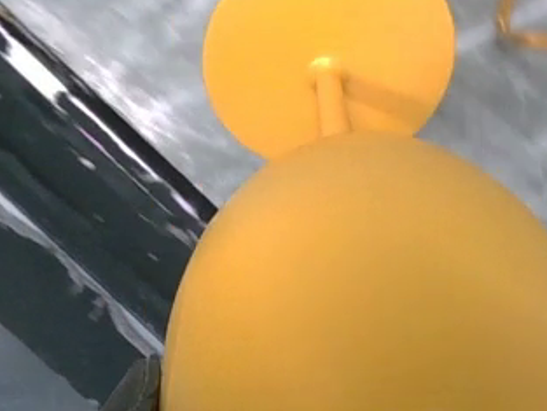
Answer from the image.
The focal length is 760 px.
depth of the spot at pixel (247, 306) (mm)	107
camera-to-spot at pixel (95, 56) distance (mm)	342
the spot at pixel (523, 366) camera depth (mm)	93
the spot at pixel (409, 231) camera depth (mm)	111
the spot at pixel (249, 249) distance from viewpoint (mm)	118
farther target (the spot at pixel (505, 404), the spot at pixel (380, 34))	spot at pixel (380, 34)
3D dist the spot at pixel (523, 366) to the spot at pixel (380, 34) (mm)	150
